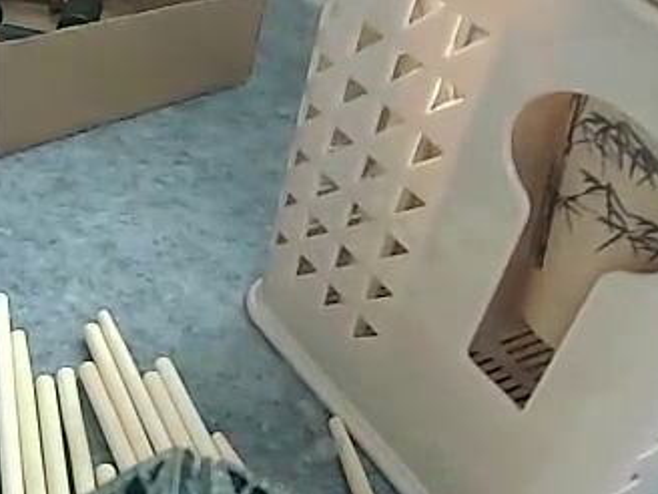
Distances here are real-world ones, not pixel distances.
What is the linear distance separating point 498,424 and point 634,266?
5.8cm

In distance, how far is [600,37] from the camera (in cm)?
18.5

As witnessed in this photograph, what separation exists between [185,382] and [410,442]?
0.073 meters

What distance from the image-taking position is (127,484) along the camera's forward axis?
111 millimetres

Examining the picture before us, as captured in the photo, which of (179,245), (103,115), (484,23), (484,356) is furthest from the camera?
(103,115)

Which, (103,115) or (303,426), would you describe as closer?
(303,426)

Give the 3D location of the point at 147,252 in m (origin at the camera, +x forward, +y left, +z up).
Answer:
(0.328, 0.067, -0.002)

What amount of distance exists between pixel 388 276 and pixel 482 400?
0.142 ft

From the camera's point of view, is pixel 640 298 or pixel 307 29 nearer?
pixel 640 298

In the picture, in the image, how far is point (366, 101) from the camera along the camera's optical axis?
0.808 feet

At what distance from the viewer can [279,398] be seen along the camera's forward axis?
0.286m

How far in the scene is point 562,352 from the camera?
0.212 m

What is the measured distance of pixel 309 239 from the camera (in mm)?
281

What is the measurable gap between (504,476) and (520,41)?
0.108 metres

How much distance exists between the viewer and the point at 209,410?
27.3cm

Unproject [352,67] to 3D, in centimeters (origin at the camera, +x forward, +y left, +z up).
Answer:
(24.8, -0.6, 4.8)

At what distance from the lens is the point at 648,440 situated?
21.5 centimetres

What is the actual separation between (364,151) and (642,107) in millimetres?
86

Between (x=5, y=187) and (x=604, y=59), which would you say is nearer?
(x=604, y=59)

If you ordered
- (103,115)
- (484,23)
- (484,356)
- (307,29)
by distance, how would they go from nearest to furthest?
1. (484,23)
2. (484,356)
3. (103,115)
4. (307,29)

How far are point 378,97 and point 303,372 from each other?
9.7 centimetres

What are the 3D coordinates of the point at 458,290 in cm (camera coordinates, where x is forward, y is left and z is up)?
(23.4, -3.3, -1.1)

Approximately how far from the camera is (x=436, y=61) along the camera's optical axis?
0.732ft
